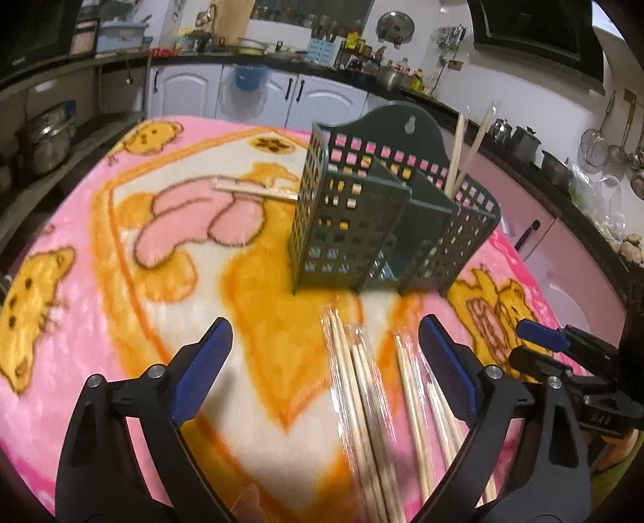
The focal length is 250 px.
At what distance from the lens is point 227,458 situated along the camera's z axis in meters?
0.100

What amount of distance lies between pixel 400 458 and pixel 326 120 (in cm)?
146.8

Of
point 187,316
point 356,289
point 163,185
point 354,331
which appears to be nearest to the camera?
point 187,316

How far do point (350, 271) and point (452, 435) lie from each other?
16.4 centimetres

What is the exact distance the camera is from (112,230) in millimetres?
188

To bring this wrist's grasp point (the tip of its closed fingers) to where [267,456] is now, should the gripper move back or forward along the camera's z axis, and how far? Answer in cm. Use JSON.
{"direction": "back", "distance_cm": 2.3}

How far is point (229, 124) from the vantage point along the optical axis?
0.485 meters

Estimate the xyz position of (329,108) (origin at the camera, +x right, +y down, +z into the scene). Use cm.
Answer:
(4.3, -83.0, 122.1)

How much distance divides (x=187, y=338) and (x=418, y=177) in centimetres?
23.9

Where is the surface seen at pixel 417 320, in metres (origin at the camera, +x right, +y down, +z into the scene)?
(0.091, 0.061, 0.218)

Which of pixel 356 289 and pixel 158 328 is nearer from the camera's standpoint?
pixel 158 328

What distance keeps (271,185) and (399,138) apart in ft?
0.601

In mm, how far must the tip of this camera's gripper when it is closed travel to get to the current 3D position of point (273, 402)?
65

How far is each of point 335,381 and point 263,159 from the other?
0.346m

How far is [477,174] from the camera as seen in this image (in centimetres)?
57.6

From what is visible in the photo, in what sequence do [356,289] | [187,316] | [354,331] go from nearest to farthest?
[187,316]
[354,331]
[356,289]

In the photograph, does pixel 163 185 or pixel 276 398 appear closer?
pixel 276 398

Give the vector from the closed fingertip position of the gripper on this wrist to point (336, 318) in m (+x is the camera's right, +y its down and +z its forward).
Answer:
(0.012, 0.016, 0.065)

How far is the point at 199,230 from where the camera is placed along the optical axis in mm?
225

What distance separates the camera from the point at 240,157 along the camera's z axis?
0.365 metres

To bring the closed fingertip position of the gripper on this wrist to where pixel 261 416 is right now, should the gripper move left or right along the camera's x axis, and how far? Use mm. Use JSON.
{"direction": "left", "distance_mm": 37}

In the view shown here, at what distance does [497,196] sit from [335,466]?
668 millimetres

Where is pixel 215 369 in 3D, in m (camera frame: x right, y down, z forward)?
(-0.046, 0.049, 0.092)

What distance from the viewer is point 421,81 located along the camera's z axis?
1333 millimetres

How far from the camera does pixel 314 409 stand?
138 millimetres

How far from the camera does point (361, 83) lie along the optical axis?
1140 mm

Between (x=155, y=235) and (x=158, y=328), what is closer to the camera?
(x=158, y=328)
